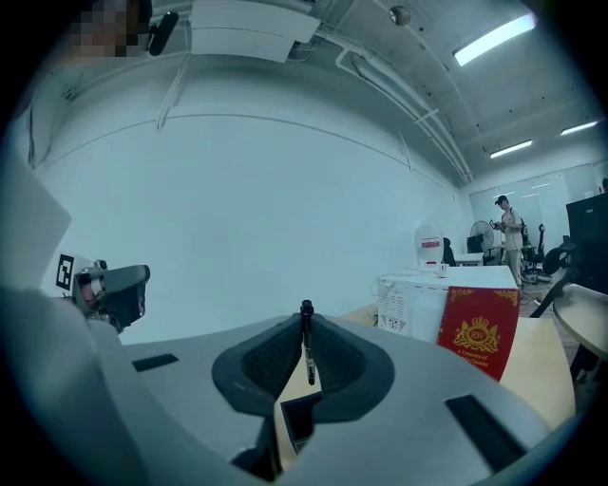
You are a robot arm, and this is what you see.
point 406,256 or point 361,214 farther away = point 406,256
point 416,154 observed depth = 68.9 inches
estimated depth of point 320,185 = 38.0 inches
point 431,182 farther than point 362,263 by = 32.2 inches
distance from camera to point 342,158 = 42.2 inches
